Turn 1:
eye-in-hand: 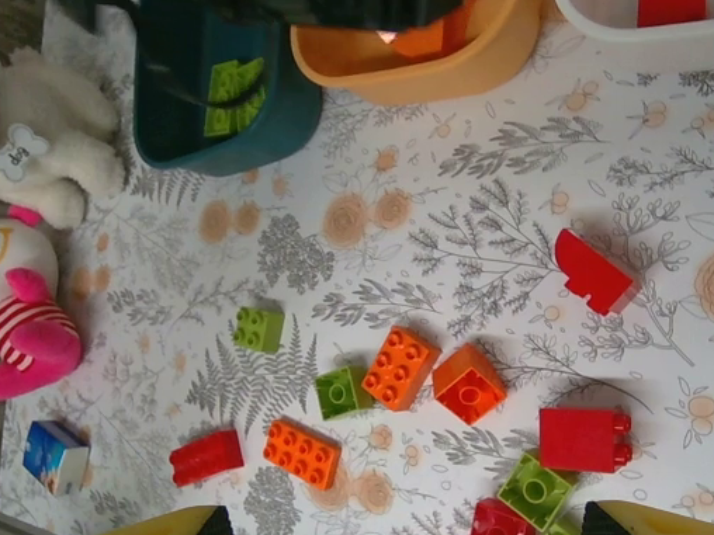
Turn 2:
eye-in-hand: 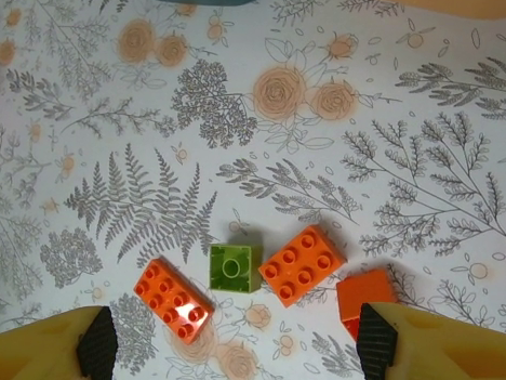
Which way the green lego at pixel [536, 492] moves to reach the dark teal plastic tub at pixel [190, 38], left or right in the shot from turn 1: left.
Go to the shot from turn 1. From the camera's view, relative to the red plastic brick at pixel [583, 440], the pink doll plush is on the left.
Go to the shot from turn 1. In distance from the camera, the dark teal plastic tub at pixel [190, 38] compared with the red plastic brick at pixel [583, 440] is farther.
